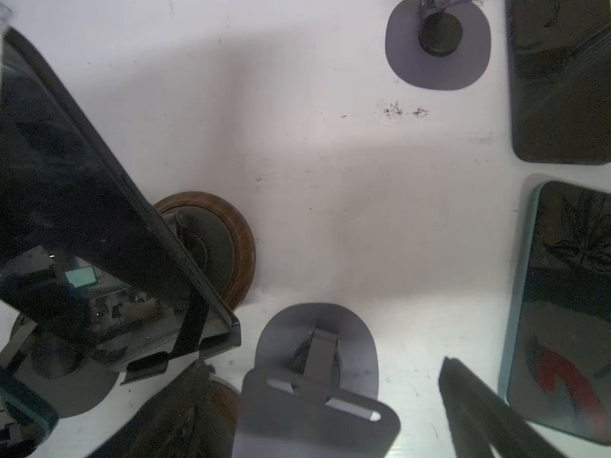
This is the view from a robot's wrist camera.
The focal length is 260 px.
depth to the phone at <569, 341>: 16.3 centimetres.
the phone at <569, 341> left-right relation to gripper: Right.
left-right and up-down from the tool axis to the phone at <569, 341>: Right: 15.5 centimetres and down: 4.7 centimetres.
